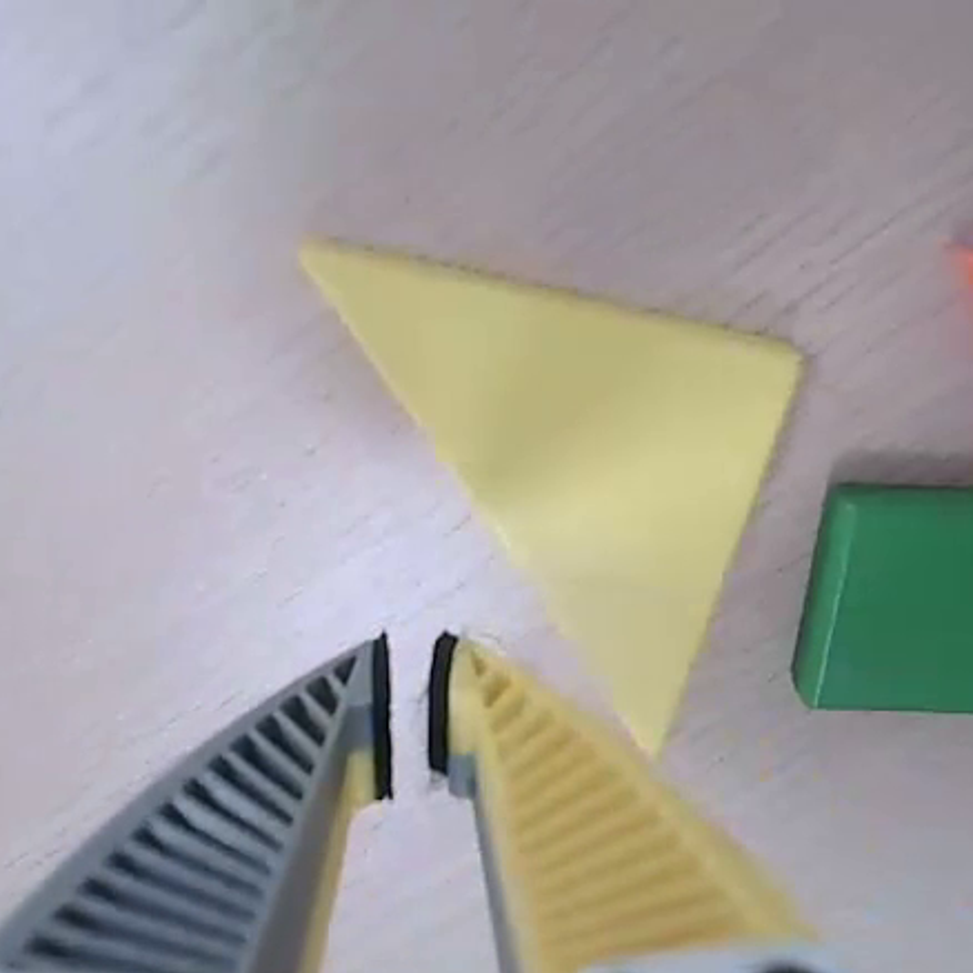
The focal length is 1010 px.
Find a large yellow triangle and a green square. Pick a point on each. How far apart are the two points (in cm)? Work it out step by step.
Large yellow triangle: pixel (607, 432), depth ≈ 14.2 cm
Green square: pixel (938, 589), depth ≈ 14.4 cm
Difference across the image ≈ 5.2 cm
Depth difference = 14.4 - 14.2 = 0.2 cm
Straight-line distance = sqrt(difference across the image^2 + depth difference^2) = sqrt(5.2^2 + 0.2^2) = 5.2 cm
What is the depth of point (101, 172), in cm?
12.9
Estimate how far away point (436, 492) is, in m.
0.146
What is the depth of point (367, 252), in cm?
13.2
